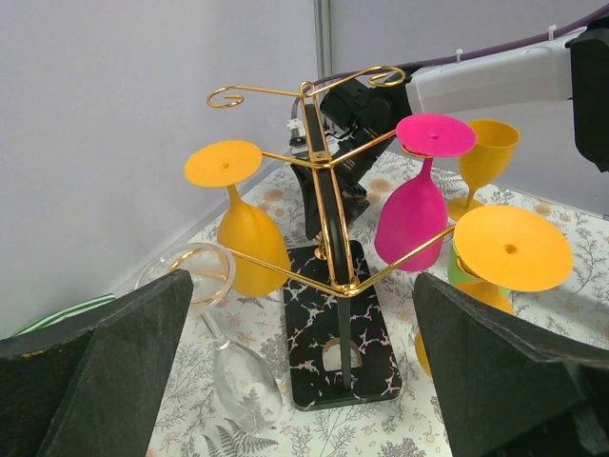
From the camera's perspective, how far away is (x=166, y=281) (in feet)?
0.42

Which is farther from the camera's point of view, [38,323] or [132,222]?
[132,222]

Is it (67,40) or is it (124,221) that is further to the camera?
(124,221)

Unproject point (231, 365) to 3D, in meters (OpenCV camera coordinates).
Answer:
(-0.063, 0.109, 0.307)

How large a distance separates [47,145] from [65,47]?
0.402 ft

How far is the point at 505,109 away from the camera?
2.261 feet

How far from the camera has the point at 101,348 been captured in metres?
0.09

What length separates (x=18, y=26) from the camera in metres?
0.40

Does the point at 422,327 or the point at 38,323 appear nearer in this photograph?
the point at 422,327

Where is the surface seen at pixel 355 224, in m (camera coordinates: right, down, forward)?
(0.090, -0.018, 0.692)

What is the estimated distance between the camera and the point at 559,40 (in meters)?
0.34

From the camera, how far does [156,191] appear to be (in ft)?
2.09

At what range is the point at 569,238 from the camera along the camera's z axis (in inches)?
24.57

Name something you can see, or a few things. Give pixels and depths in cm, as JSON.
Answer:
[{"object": "rack", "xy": [333, 229], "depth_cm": 29.9}]

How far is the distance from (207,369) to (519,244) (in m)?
0.43

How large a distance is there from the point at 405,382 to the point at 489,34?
0.60 m

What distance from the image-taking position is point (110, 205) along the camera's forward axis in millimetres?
576

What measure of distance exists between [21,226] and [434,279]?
0.55 m
